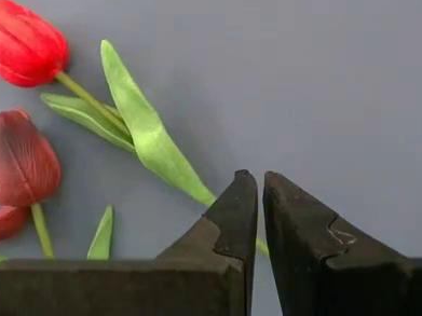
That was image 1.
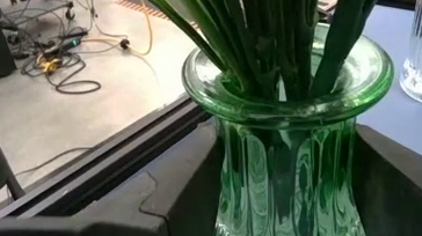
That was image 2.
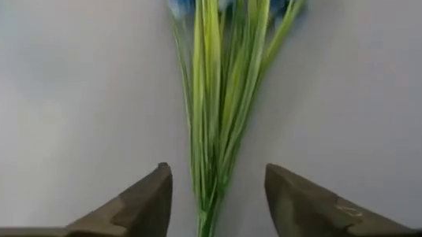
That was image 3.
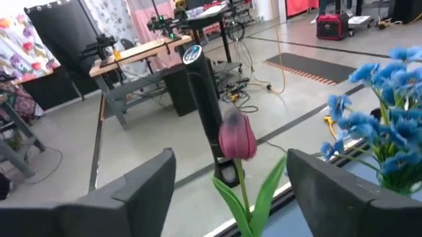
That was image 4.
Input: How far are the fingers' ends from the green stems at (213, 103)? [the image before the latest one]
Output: approx 4.5 centimeters
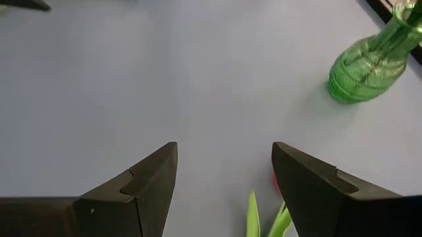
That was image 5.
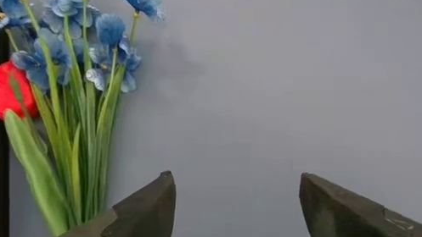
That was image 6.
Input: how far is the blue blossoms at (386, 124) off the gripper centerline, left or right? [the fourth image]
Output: About 18.2 centimeters to the right, I think.
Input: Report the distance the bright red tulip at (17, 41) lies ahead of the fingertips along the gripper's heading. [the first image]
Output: 6.7 centimeters forward.
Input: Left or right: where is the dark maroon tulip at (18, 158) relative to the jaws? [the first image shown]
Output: Left, no doubt.
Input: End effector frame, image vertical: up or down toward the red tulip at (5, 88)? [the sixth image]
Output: The answer is up.
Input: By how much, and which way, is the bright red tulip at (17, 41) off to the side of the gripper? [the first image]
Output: Should be 10.8 centimeters to the left.
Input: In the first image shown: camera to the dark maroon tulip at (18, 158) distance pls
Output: Close to 16.1 centimeters.
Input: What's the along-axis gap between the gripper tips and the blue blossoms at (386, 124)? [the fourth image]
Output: That'd be 12.3 centimeters.
